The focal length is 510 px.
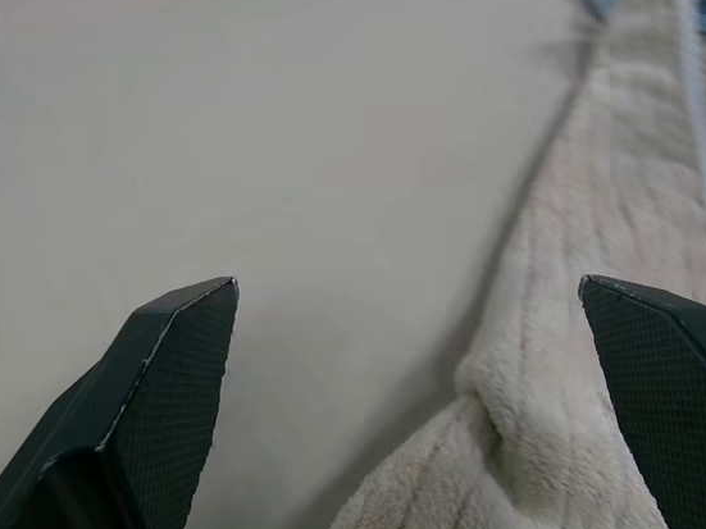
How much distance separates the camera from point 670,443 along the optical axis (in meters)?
0.073

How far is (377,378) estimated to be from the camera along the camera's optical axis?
0.165m

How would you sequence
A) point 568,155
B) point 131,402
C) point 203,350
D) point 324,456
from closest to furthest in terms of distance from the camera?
point 131,402
point 203,350
point 324,456
point 568,155

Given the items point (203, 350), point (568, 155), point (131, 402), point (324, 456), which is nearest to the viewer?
point (131, 402)

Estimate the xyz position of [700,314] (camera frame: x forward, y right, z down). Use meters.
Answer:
(0.075, 0.052, 0.008)

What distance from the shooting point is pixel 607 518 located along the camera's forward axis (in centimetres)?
10.8

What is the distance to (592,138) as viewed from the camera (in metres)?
0.248

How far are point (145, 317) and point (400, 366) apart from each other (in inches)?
4.20

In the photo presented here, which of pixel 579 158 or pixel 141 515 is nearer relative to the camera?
pixel 141 515

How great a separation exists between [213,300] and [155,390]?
27mm

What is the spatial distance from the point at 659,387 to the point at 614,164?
188 mm

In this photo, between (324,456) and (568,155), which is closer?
(324,456)

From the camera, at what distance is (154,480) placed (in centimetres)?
6.7

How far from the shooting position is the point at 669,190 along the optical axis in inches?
8.74

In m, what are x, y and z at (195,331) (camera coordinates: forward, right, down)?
(0.082, -0.025, 0.011)

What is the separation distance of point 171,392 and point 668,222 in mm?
212

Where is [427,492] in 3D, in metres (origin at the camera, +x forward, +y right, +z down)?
(0.108, 0.016, 0.049)

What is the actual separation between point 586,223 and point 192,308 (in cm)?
17.0

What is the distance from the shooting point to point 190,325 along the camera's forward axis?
80 millimetres

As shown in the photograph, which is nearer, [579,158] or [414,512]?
[414,512]

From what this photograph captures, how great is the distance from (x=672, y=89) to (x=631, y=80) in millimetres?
23

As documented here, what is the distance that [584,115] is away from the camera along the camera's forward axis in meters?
0.263

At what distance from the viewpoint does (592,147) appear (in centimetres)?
24.3
